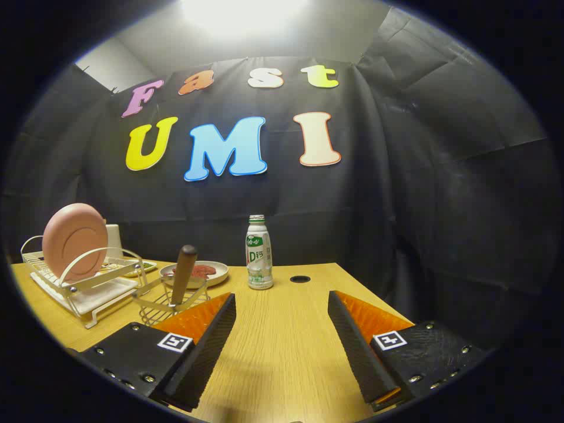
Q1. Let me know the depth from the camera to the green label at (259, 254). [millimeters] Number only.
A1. 398

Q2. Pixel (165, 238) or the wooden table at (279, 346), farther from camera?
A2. pixel (165, 238)

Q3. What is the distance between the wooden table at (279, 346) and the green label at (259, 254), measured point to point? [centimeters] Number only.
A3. 23.8

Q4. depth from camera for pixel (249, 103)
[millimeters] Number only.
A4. 747

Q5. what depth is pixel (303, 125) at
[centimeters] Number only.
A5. 72.9

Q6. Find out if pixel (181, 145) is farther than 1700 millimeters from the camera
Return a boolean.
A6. False

